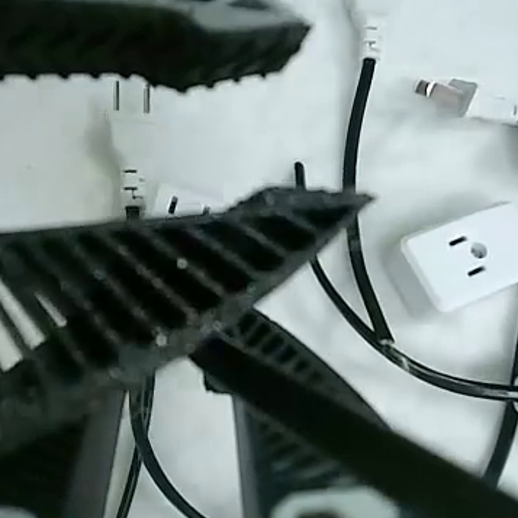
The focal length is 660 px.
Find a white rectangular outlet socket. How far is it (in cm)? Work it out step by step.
Location: (469, 254)
Edges: (463, 217), (490, 294)
Size in the image = √((490 − 463)² + (294 − 217)²) = 82 px
Actual size ≈ 2.8 cm
Distance from the camera = focal length × actual size ÷ size in the image = 660 × 2.8 ÷ 82 = 22.5 cm
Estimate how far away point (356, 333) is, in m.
0.241
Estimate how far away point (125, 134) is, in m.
0.285
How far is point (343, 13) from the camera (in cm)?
31.1
